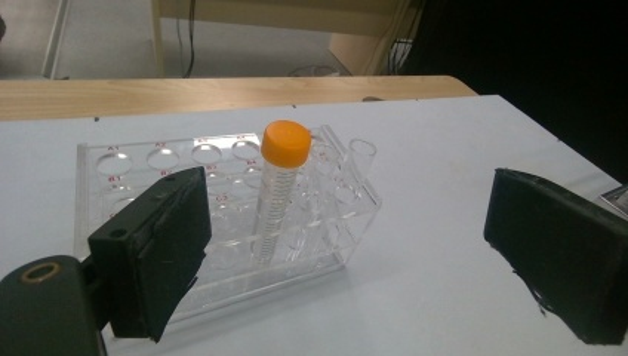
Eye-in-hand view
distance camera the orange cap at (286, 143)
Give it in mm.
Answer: 135 millimeters
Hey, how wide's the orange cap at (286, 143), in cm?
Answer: 1.9 centimeters
